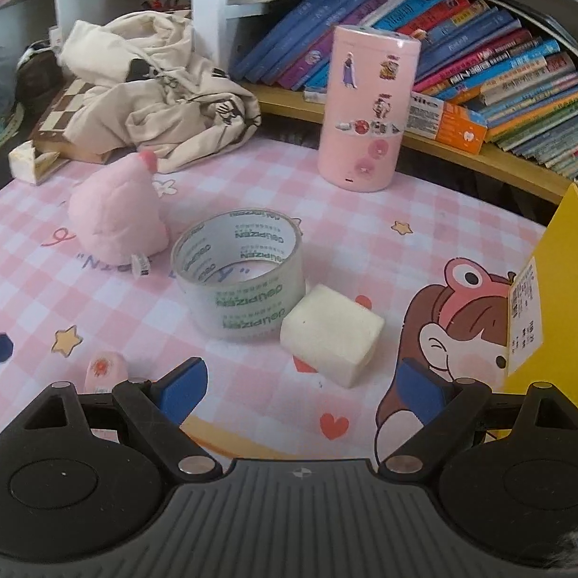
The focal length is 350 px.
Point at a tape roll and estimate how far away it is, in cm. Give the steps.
Location: (252, 307)
Edge pixels: (183, 289), (301, 258)
Apparent span = √((301 - 183)² + (289 - 258)²) = 122 px
Actual span ≈ 7.2 cm
Depth = focal length × actual span / apparent span = 350 × 7.2 / 122 = 20.7 cm
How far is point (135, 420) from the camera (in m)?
0.067
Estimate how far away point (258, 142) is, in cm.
41.9
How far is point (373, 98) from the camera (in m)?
0.283
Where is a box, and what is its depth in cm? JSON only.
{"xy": [449, 124], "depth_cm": 36.2}
